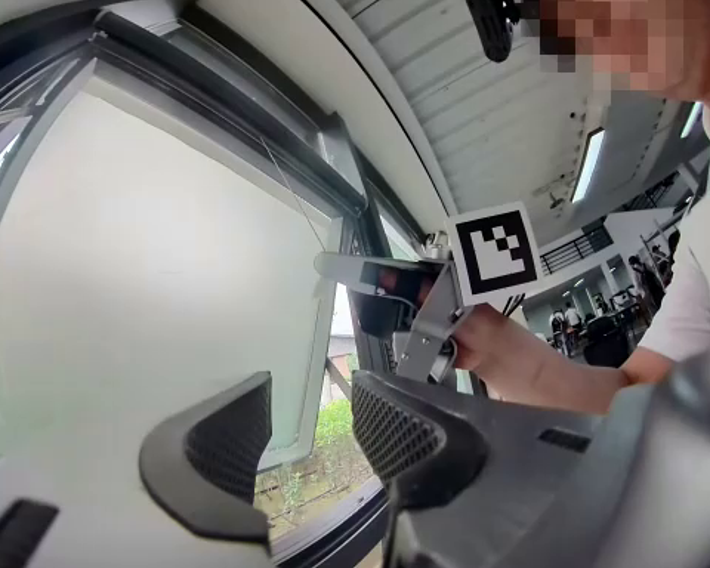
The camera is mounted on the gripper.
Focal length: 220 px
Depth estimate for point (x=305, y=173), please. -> Looks like 52.5 centimetres.
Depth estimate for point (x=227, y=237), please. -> Looks like 43.1 centimetres.
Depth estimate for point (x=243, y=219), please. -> Looks like 46.6 centimetres.
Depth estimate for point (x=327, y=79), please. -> Looks like 83.9 centimetres.
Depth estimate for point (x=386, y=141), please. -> Looks like 126.6 centimetres.
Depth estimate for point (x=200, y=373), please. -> Looks like 37.2 centimetres.
